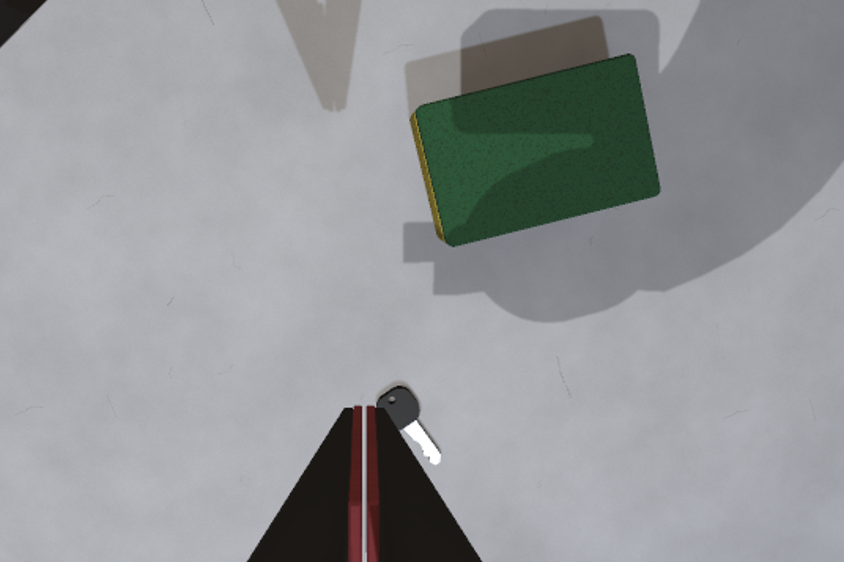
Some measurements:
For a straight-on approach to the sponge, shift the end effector 7.4 cm to the right and 7.7 cm up.
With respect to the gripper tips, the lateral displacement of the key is 2.2 cm to the right.
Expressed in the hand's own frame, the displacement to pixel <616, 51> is 12.3 cm to the right, 12.6 cm up and 11.8 cm forward.
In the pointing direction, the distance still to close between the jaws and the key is 11.2 cm.
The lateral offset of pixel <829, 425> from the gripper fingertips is 24.4 cm to the right.
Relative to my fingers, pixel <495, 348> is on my right.
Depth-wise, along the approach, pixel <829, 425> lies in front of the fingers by 11.8 cm.
